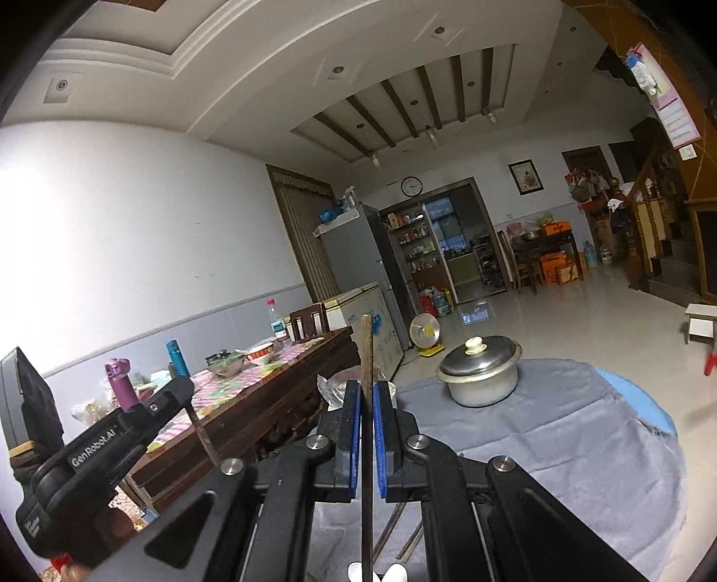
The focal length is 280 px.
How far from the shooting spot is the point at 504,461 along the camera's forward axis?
0.065 meters

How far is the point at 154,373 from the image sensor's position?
1.132m

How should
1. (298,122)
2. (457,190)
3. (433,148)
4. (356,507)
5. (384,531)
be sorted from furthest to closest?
(457,190) → (433,148) → (298,122) → (356,507) → (384,531)

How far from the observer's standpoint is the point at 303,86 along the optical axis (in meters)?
1.695

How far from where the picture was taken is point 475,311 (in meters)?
3.788

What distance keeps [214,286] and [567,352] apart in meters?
2.624

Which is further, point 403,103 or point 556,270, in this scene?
point 556,270

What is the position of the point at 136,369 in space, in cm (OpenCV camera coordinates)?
(-119.6, 28.6, 106.7)

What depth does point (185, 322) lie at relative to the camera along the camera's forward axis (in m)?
1.456

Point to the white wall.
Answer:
(112,215)

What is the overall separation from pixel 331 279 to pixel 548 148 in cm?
438.0

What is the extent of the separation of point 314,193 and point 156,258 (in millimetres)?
2697

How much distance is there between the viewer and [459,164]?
158.31 inches

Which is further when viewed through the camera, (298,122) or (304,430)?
(298,122)

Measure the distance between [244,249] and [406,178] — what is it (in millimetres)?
3444

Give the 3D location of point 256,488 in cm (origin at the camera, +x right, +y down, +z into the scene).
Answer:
(-2.9, 4.8, 6.1)

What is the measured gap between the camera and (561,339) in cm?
184.4

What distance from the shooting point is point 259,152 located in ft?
8.117
